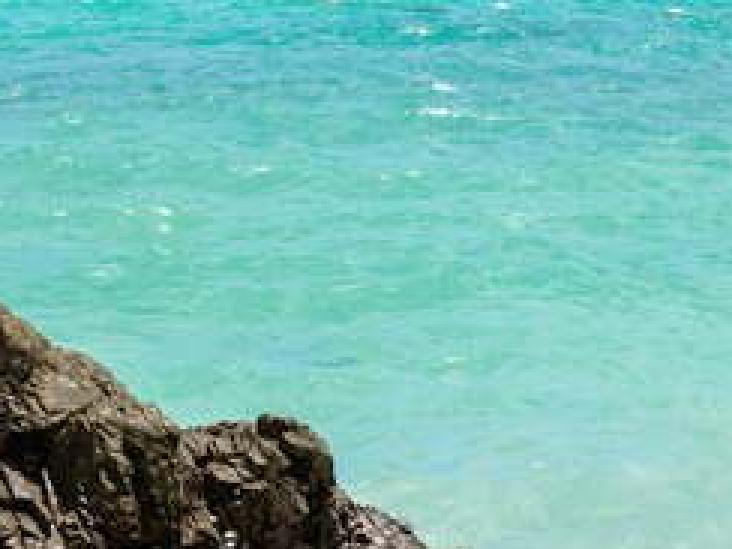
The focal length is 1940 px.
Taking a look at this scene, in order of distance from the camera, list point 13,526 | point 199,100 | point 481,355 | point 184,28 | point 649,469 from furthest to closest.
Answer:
point 184,28, point 199,100, point 481,355, point 649,469, point 13,526

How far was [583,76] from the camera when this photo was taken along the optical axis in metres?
29.8

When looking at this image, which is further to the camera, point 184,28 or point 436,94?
point 184,28

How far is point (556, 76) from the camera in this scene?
29784mm

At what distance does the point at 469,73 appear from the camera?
98.7ft

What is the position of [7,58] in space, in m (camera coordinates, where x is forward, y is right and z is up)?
(31.81, -5.84, 3.52)

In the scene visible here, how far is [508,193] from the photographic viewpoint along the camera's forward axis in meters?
22.4

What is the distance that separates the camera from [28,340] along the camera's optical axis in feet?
29.4

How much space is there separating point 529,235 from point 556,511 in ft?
24.1

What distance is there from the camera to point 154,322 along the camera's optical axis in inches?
697

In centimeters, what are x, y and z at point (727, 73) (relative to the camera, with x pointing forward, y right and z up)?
(3007, 564, 313)

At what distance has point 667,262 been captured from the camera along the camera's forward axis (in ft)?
64.1

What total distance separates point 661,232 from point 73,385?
12.7 metres

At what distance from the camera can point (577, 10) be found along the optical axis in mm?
37564

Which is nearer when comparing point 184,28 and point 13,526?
point 13,526

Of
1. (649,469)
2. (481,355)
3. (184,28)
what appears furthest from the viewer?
(184,28)

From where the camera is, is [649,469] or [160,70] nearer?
[649,469]

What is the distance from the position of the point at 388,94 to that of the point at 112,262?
948 cm

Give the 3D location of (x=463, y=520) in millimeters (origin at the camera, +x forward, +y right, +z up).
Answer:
(13307, 669, -1684)

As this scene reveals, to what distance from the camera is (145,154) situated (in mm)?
24182

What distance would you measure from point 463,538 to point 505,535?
0.29 m

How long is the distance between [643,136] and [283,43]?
31.5 ft

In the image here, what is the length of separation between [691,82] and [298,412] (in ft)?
51.0
